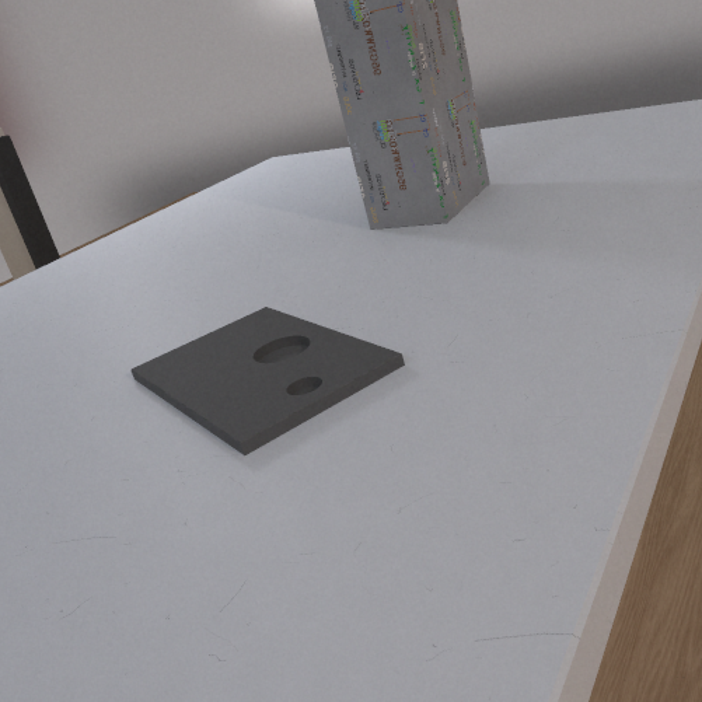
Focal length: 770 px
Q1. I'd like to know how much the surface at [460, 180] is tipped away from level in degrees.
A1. 90

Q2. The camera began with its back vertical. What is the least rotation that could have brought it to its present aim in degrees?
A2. 24

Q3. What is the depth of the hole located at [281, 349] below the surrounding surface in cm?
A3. 0.7

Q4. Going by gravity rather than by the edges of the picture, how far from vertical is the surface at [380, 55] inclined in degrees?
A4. 0

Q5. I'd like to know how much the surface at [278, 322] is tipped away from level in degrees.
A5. 0

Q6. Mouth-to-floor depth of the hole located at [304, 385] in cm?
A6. 0.6

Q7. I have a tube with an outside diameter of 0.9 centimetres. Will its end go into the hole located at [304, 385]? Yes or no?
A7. yes

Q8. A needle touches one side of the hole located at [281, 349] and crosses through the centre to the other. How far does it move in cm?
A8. 3.8

